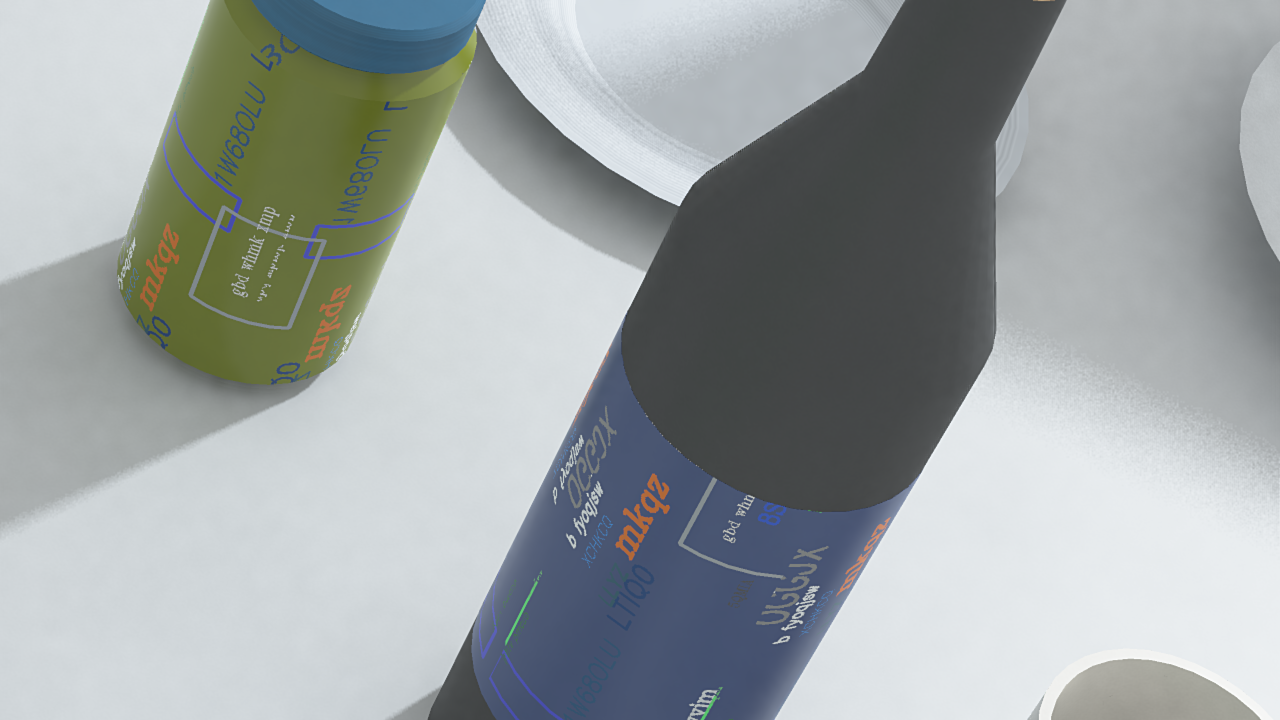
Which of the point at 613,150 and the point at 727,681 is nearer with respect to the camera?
the point at 727,681

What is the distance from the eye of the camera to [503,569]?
933 mm

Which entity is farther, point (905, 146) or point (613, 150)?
point (613, 150)

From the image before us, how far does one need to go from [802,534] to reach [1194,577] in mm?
279

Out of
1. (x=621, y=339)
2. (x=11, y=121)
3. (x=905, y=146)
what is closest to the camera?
(x=905, y=146)

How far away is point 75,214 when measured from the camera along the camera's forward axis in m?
1.06

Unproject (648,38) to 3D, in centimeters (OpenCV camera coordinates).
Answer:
(0.3, -9.8, 118.7)

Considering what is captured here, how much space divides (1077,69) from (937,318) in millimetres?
443

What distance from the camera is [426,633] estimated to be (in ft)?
3.27

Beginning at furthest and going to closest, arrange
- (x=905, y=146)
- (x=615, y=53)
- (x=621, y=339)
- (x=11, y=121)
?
(x=615, y=53), (x=11, y=121), (x=621, y=339), (x=905, y=146)

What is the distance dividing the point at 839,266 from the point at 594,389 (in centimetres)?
8.9

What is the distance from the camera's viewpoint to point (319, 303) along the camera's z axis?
101.1 cm

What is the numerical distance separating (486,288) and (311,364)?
78 millimetres

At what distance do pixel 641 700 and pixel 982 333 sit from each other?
12.6 cm

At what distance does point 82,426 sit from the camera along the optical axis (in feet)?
3.30

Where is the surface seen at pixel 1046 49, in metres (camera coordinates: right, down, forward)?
(0.132, -0.101, 1.259)

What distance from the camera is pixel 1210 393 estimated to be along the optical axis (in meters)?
1.17

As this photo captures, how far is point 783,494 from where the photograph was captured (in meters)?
0.85

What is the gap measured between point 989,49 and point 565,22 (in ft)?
1.30

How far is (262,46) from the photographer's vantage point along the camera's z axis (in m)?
0.96

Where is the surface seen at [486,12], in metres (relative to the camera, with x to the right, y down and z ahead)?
(-0.045, -0.103, 1.152)

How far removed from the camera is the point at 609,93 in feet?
3.81

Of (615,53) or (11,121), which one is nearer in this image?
(11,121)
